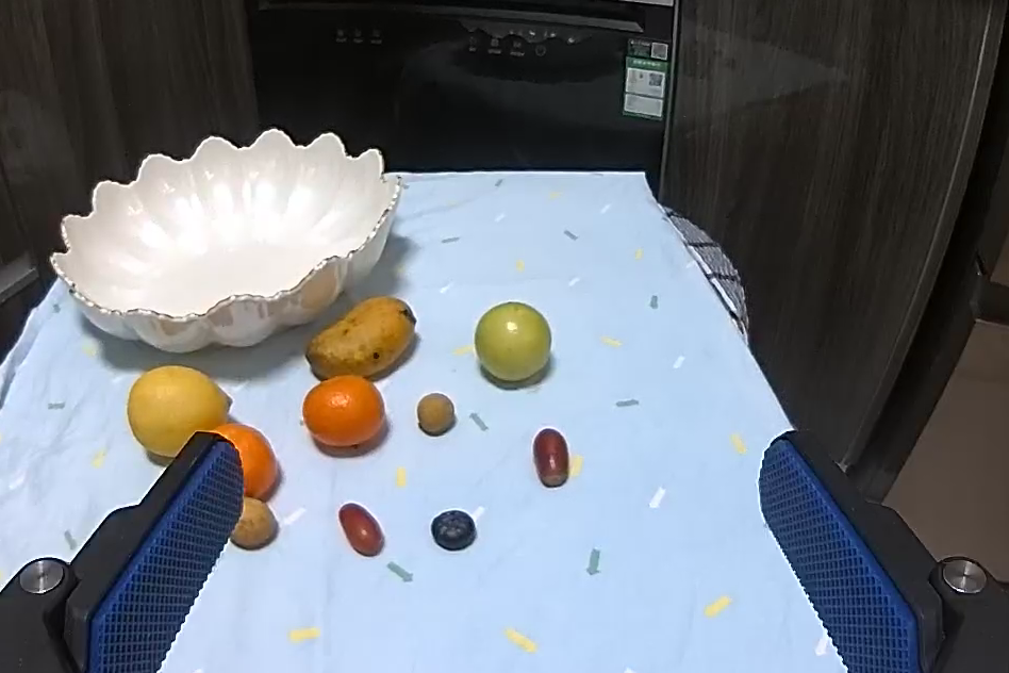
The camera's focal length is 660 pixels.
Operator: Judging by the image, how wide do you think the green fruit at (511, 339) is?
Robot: 4.7 cm.
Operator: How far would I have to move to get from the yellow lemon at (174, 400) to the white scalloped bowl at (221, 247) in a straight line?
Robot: 24.3 cm.
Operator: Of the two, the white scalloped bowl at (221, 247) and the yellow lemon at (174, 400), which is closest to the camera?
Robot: The yellow lemon.
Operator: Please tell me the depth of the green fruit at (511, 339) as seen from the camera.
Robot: 39.1 cm.
